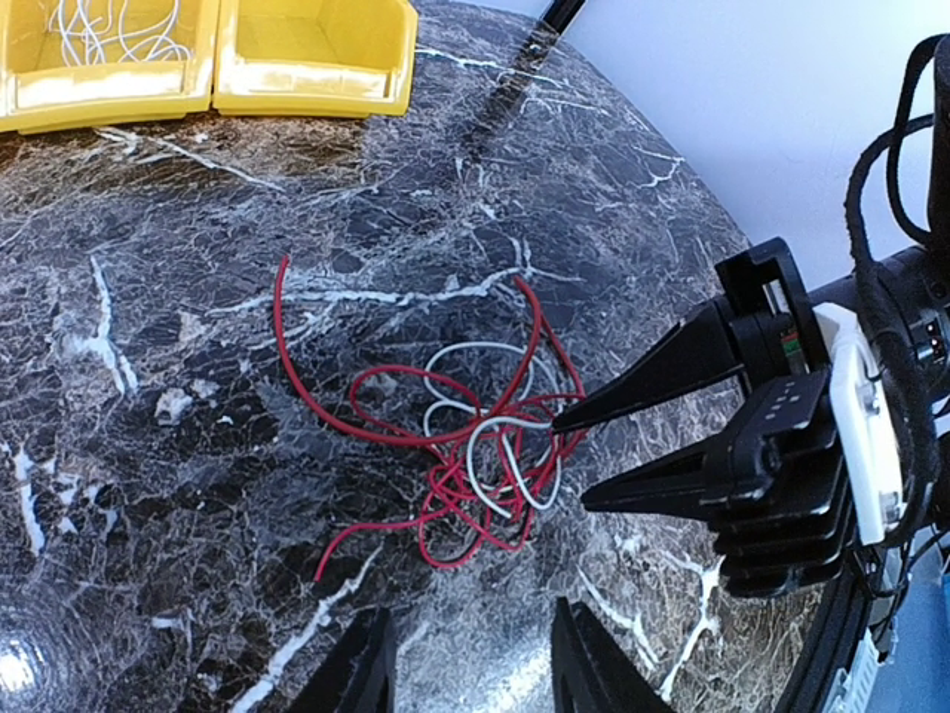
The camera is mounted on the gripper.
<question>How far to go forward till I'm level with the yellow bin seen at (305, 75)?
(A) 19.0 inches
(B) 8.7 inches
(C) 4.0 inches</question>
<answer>B</answer>
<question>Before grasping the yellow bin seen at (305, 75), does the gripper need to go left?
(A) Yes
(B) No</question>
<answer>A</answer>
